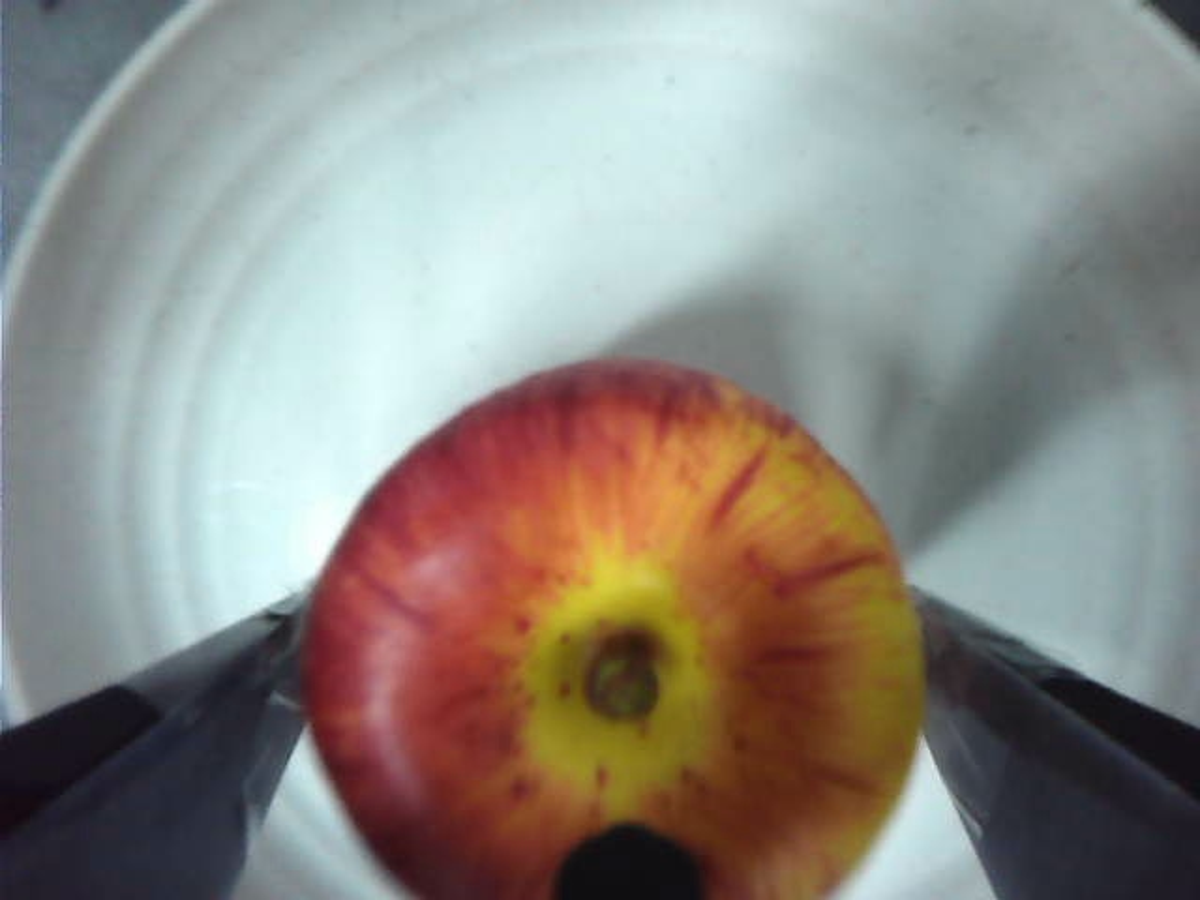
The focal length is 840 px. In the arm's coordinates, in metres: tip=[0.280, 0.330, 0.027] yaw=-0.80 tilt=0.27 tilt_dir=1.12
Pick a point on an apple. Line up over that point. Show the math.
Apple: pixel (617, 629)
Going straight down, the gripper lands at: (614, 610)
Offset right in the picture ~ 0.005 m
Offset up in the picture ~ 0.015 m (measured parallel to the ground, though from here the point appears below the landing spot)
Picture right, in the arm's axes = (cos(yaw), sin(yaw)) = (cos(-0.80), sin(-0.80)) = (0.697, -0.717)
Picture up, in the arm's axes = (-sin(yaw), cos(yaw)) = (0.717, 0.697)
Move = offset right * picture right + offset up * picture up = 0.005 * (0.697, -0.717) + 0.015 * (0.717, 0.697) = (0.014, 0.007) m
Goal = tip + move = (0.280, 0.330) + (0.014, 0.007) = (0.294, 0.337) m
Distance to move = sqrt(0.014**2 + 0.007**2) = 0.016 m
Lined up before the move (within 0.02 m)? 0.016 < 0.02, so yes
